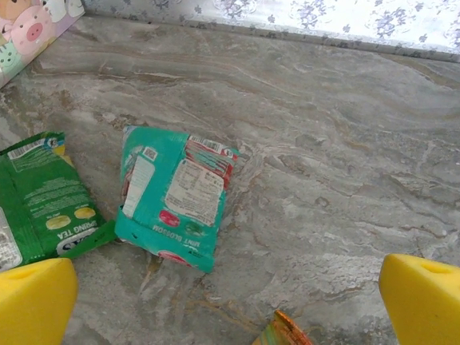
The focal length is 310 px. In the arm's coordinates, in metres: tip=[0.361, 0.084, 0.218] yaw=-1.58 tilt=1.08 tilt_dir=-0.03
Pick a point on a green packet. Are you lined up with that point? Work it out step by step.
Green packet: pixel (33, 209)
Where the gripper would land if it went straight down: (221, 342)
Gap right in the image ≈ -0.159 m
Gap up in the image ≈ 0.095 m
Image right, in the arm's axes = (cos(yaw), sin(yaw)) = (cos(-1.58), sin(-1.58)) = (-0.009, -1.000)
Image up, in the arm's axes = (-sin(yaw), cos(yaw)) = (1.000, -0.009)
Move = gap right × image right + gap up × image up = -0.159 × (-0.009, -1.000) + 0.095 × (1.000, -0.009) = (0.096, 0.158) m
Target = tip + move = (0.361, 0.084) + (0.096, 0.158) = (0.457, 0.242) m
Distance to move = √(0.096² + 0.158²) = 0.185 m
Lined up (within 0.02 m)? 0.185 ≥ 0.02, so no
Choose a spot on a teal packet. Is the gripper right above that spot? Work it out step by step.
Teal packet: pixel (175, 172)
Where the gripper would land if it went straight down: (221, 342)
Gap right in the image ≈ -0.041 m
Gap up in the image ≈ 0.132 m
Image right, in the arm's axes = (cos(yaw), sin(yaw)) = (cos(-1.58), sin(-1.58)) = (-0.009, -1.000)
Image up, in the arm's axes = (-sin(yaw), cos(yaw)) = (1.000, -0.009)
Move = gap right × image right + gap up × image up = -0.041 × (-0.009, -1.000) + 0.132 × (1.000, -0.009) = (0.132, 0.040) m
Target = tip + move = (0.361, 0.084) + (0.132, 0.040) = (0.493, 0.124) m
Distance to move = √(0.132² + 0.040²) = 0.138 m
Lined up (within 0.02 m)? 0.138 ≥ 0.02, so no
